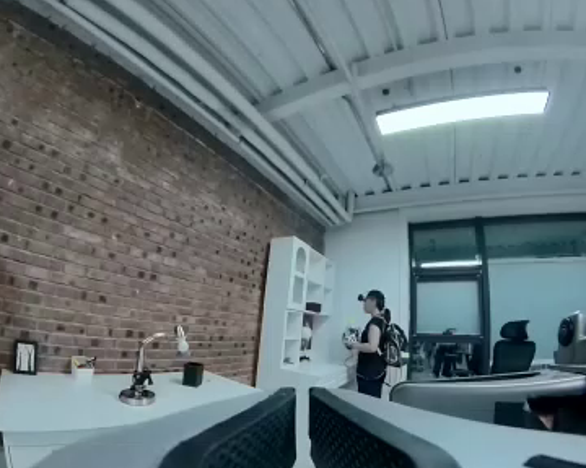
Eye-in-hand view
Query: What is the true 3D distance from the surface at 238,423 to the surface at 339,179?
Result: Straight-line distance, the surface at 238,423 to the surface at 339,179: 121.7 in.
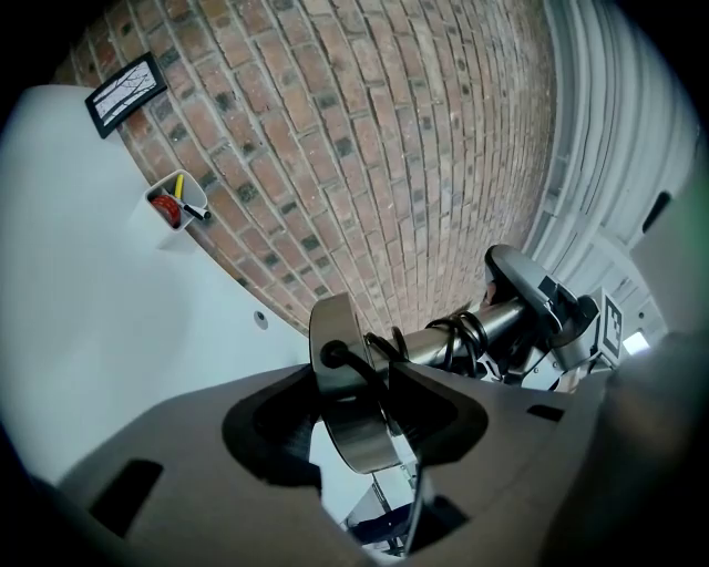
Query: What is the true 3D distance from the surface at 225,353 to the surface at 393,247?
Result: Straight-line distance, the surface at 225,353 to the surface at 393,247: 21.8 in.
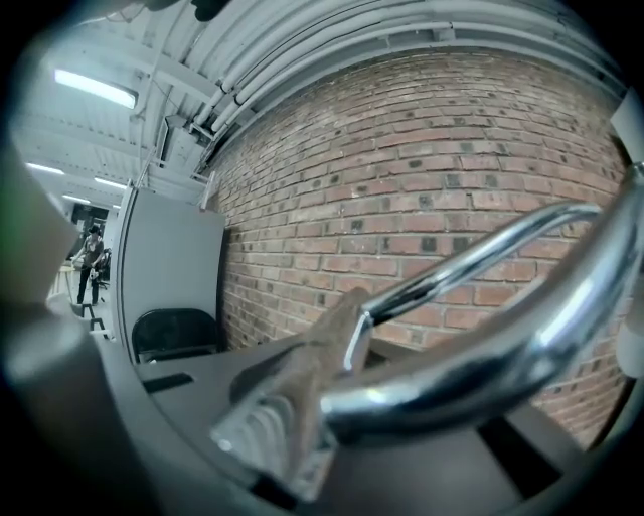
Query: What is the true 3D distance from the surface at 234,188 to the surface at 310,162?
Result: Straight-line distance, the surface at 234,188 to the surface at 310,162: 27.3 in.
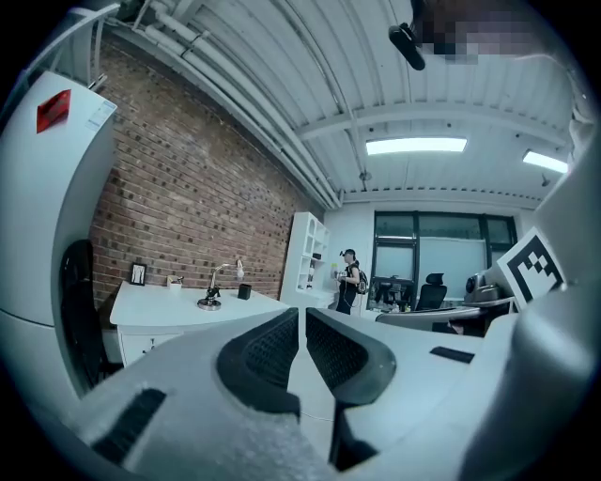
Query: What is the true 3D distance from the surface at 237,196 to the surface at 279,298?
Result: Straight-line distance, the surface at 237,196 to the surface at 279,298: 59.9 in.
